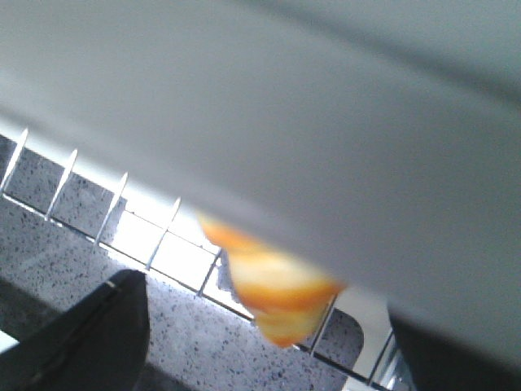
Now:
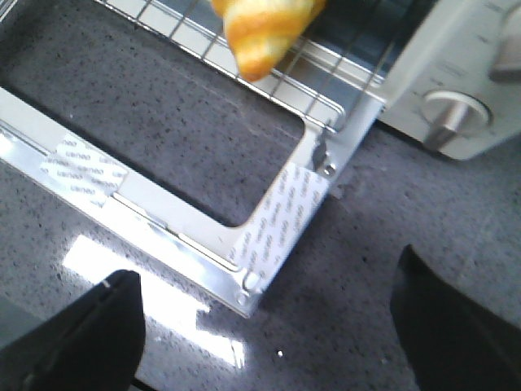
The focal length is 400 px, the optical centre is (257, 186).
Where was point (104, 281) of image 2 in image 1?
on the gripper
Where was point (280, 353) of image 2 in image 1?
out of view
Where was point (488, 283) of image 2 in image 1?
out of view
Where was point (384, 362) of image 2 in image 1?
out of view
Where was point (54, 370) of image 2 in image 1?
on the gripper
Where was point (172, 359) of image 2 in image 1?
out of view
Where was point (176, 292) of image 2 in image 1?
out of view
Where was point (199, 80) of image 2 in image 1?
hidden
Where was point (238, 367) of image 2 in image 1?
out of view
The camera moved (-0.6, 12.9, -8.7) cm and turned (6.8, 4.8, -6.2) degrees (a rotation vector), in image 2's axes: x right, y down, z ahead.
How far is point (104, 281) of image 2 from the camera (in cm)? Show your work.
In image 1: it moves with the camera, so can't triangulate
Estimated depth ≈ 10.4 cm
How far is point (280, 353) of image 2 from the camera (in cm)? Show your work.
In image 1: out of view, so can't triangulate
Estimated depth ≈ 26.7 cm
